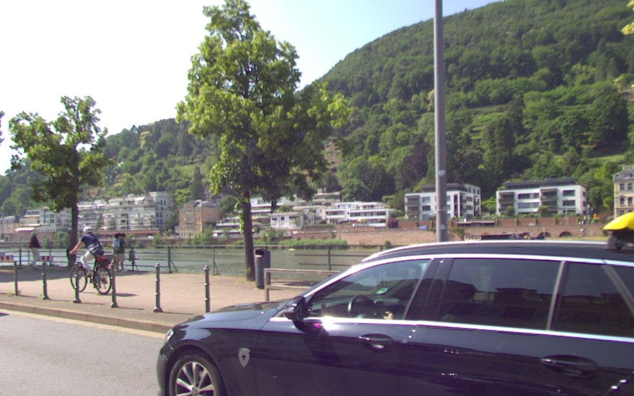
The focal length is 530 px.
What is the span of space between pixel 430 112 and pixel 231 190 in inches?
403

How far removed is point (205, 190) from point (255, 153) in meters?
3.00

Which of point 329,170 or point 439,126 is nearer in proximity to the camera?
point 439,126

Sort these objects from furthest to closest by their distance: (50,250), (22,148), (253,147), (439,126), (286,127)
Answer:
(50,250) > (22,148) > (286,127) > (253,147) > (439,126)

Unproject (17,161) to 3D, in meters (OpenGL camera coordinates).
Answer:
(-12.82, 1.53, -22.05)

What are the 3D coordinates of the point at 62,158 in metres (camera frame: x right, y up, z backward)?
(-10.90, 1.64, -22.08)

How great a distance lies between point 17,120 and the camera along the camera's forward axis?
72.4ft

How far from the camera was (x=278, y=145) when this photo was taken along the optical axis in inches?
551

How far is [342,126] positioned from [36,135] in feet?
50.5

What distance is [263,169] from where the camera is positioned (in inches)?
660

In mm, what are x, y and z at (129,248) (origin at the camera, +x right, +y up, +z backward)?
(-7934, -2065, -21842)

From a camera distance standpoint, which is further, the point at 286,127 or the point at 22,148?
the point at 22,148

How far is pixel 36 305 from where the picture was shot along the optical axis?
440 inches

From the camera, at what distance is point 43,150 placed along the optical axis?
21308 mm

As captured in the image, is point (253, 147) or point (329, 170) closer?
point (253, 147)

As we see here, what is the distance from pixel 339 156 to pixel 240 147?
109 inches

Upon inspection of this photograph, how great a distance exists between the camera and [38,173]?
23.9 metres

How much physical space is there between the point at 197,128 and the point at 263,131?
2738 mm

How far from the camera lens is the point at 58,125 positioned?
2227 centimetres

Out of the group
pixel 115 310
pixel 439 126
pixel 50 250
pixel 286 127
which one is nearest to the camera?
pixel 439 126

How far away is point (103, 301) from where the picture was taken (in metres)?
11.7

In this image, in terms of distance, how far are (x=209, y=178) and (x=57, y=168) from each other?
987cm

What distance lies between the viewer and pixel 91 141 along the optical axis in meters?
23.7
